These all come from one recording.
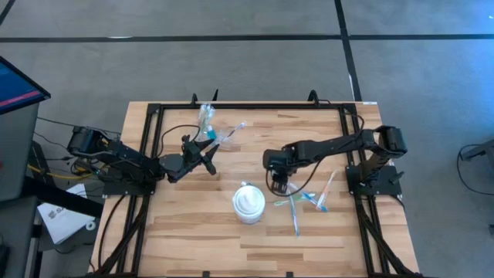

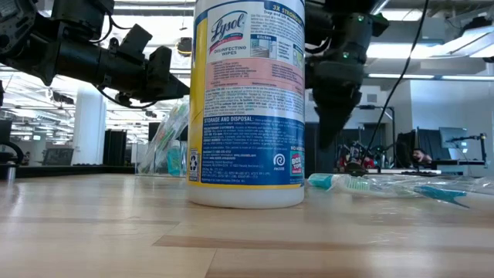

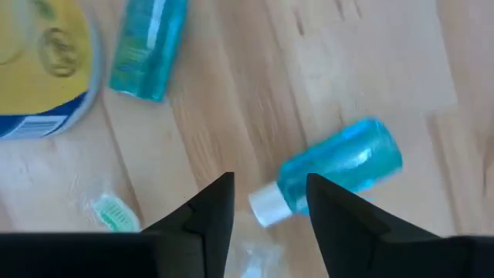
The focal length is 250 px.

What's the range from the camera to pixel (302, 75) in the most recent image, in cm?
16.0 cm
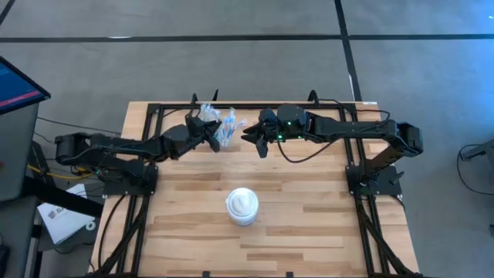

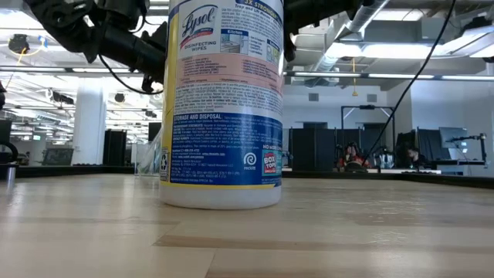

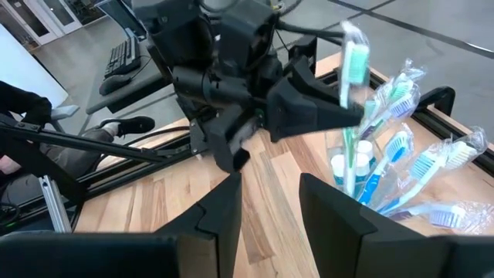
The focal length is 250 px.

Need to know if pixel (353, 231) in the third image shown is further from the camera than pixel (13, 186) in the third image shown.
nope
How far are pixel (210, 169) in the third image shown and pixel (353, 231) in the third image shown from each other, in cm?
11.4 cm
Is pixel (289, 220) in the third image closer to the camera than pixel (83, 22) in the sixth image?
yep
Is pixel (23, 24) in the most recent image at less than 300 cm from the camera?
nope
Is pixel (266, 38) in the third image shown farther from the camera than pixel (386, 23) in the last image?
nope
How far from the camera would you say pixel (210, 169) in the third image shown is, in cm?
16.9 cm
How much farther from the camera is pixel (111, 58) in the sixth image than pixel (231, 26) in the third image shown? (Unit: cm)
101.1 cm
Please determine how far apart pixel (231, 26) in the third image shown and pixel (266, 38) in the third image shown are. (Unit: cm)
2.4 cm
